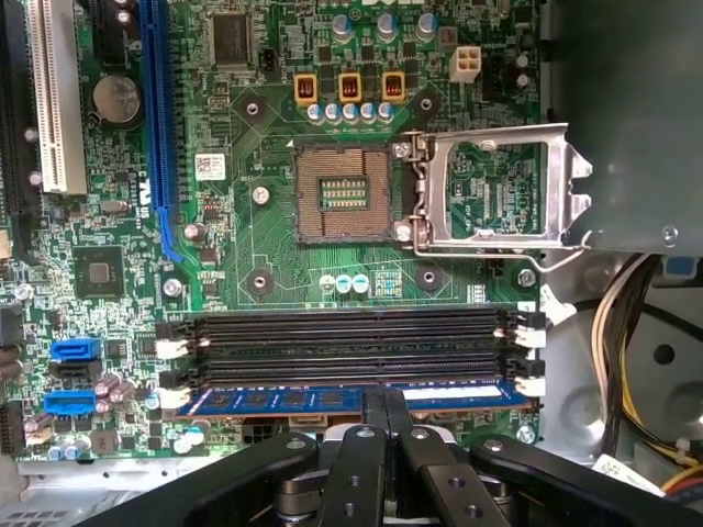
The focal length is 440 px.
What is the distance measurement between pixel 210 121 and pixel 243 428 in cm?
13.4

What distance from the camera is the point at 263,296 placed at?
0.194 m

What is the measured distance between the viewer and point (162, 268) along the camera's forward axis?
0.634 ft

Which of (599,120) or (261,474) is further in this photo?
(599,120)

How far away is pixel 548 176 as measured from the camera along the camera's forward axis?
0.549ft

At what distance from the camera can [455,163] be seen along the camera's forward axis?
0.621ft

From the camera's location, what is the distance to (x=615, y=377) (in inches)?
7.66

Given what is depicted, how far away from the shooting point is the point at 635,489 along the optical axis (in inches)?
3.43

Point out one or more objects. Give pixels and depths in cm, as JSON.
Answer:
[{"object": "bare processor socket", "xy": [342, 194], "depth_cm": 19.0}, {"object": "ram", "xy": [328, 399], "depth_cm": 17.8}, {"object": "green motherboard", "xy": [275, 265], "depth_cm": 19.3}]

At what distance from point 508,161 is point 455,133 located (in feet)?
0.094

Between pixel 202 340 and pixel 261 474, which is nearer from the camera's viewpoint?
pixel 261 474

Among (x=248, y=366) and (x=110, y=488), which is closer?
(x=248, y=366)

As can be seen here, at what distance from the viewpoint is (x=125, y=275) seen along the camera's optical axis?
7.63 inches

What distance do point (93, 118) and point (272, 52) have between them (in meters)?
0.082

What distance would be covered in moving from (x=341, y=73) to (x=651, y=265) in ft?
0.505

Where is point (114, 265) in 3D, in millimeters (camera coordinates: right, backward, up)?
(-106, -193, 1)

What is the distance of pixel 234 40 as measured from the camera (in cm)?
18.5

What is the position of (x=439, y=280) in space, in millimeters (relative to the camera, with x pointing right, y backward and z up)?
(39, -193, -5)
